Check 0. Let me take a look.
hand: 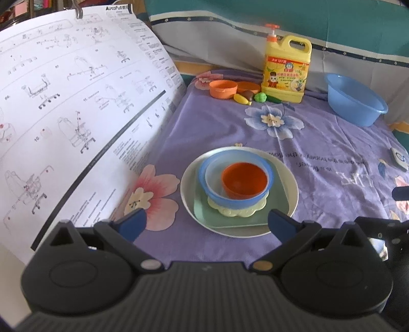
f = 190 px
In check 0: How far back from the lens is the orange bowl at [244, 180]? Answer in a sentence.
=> The orange bowl at [244, 180] lies at roughly 27.4 cm from the camera.
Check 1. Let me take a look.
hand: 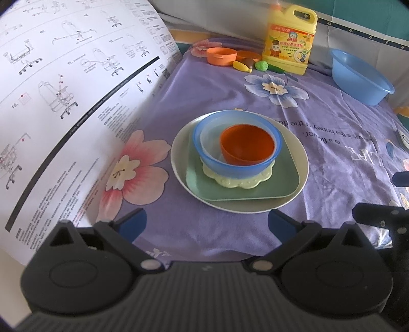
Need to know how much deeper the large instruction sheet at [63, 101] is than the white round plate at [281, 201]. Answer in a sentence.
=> Behind the white round plate at [281, 201], at a greater camera distance, sits the large instruction sheet at [63, 101], by 3.1 cm.
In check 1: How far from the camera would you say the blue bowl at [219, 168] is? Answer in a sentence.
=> By my estimate, the blue bowl at [219, 168] is 19.8 cm from the camera.
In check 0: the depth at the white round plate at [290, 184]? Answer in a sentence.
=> By my estimate, the white round plate at [290, 184] is 28.8 cm from the camera.
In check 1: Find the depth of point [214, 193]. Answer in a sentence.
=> Point [214, 193] sits 21.8 cm from the camera.
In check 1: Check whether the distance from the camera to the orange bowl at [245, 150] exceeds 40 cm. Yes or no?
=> no
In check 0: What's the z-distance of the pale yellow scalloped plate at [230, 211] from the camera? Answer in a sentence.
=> The pale yellow scalloped plate at [230, 211] appears at a camera distance of 26.0 cm.
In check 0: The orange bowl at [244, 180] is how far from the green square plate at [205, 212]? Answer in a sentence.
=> Measured point to point, the green square plate at [205, 212] and the orange bowl at [244, 180] are 7.4 cm apart.
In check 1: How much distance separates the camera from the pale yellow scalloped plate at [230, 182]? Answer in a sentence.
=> By my estimate, the pale yellow scalloped plate at [230, 182] is 22.0 cm from the camera.
